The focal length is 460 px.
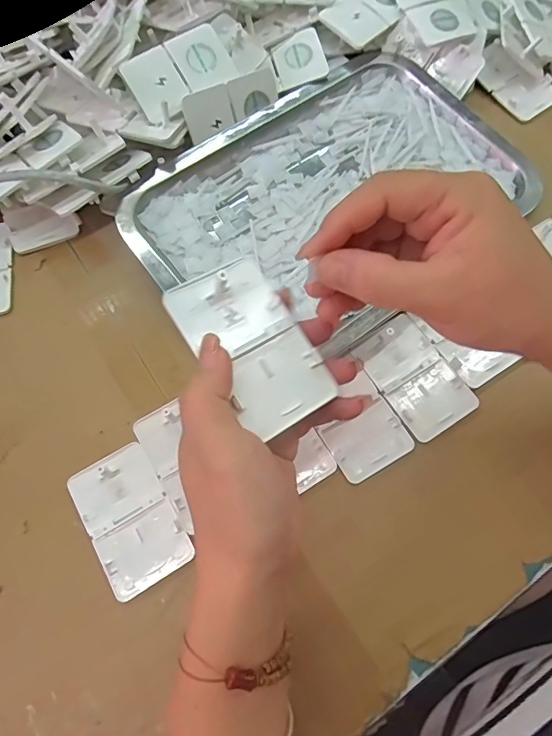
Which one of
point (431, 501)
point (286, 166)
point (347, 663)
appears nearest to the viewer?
point (347, 663)

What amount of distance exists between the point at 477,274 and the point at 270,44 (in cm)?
35.3

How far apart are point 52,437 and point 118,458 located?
0.167ft

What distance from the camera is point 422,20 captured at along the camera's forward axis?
0.406 metres

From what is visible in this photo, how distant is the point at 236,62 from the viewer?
1.288ft

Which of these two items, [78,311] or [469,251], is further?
[78,311]

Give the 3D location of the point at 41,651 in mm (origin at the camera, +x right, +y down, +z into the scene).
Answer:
(-137, 165, 268)

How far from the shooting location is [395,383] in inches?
12.84

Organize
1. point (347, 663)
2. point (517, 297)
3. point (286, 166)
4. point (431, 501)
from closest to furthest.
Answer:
point (517, 297) < point (347, 663) < point (431, 501) < point (286, 166)

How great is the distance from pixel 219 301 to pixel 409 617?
218 mm

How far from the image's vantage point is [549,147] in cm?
41.6

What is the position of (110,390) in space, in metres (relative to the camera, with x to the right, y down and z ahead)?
(-0.119, 0.016, 0.330)

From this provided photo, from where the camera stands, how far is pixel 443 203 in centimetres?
18.6

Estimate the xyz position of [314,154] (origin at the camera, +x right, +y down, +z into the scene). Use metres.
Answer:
(0.034, -0.186, 0.401)

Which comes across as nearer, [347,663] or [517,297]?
[517,297]

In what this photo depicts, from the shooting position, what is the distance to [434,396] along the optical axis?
0.324m

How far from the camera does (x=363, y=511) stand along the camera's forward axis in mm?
297

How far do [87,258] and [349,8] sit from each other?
329mm

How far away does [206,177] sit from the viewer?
15.25 inches

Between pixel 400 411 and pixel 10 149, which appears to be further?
pixel 10 149

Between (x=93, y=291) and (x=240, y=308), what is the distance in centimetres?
18.4

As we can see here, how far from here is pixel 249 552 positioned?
0.625 ft

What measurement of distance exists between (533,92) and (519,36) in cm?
5.7
